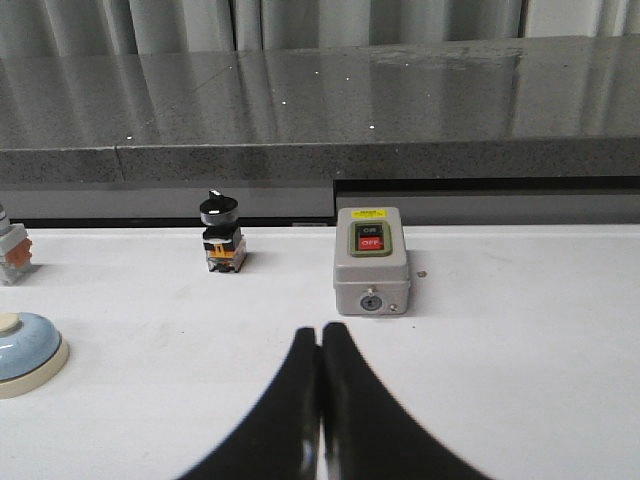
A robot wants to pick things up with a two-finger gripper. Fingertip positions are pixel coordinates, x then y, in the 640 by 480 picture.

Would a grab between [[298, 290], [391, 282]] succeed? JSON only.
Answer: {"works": false, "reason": "finger_hits_object"}

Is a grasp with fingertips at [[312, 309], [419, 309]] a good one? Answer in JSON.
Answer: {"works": false, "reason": "misses"}

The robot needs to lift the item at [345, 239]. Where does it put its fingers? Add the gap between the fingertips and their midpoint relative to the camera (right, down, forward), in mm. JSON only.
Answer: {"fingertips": [[324, 263], [416, 263]], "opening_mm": 78, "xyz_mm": [46, 30, 424]}

